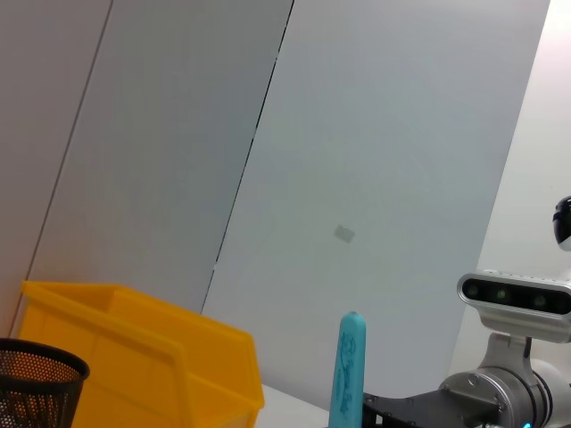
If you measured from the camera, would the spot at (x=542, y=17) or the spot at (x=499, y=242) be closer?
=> The spot at (x=542, y=17)
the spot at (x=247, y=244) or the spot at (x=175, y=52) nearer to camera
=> The spot at (x=175, y=52)
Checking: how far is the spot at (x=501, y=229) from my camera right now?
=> Approximately 2014 mm
